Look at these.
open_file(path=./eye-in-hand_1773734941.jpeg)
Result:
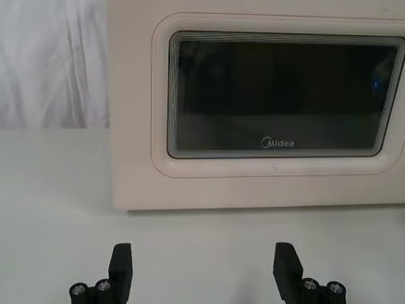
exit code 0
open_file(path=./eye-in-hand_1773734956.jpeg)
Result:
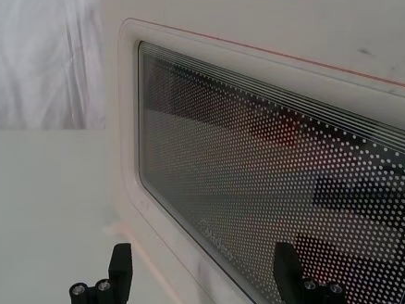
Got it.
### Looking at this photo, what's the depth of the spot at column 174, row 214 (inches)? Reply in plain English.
Depth: 11.3 inches.

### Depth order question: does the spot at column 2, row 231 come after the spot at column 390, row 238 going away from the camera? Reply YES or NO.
YES

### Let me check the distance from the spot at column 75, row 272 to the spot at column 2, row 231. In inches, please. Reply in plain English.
About 4.2 inches, straight-line.

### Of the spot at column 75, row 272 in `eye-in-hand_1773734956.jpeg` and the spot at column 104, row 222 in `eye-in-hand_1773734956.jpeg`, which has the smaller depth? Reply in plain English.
The spot at column 75, row 272 in `eye-in-hand_1773734956.jpeg` is in front.

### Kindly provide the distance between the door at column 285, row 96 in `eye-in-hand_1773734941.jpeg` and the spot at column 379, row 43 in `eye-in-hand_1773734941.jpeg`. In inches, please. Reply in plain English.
Best guess: 3.8 inches.

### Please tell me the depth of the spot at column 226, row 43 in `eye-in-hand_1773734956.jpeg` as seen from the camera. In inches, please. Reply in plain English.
The spot at column 226, row 43 in `eye-in-hand_1773734956.jpeg` sits about 7.3 inches away.

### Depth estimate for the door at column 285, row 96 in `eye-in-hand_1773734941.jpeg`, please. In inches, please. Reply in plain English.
Close to 14.0 inches.

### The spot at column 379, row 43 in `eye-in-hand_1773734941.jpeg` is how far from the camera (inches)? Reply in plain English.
It's roughly 13.4 inches from the lens.

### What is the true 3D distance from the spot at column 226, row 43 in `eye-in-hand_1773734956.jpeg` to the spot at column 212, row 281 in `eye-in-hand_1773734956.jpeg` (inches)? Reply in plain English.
About 6.1 inches apart.

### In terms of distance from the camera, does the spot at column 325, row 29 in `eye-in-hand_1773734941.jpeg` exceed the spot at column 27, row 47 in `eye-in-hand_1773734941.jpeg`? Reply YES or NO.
NO

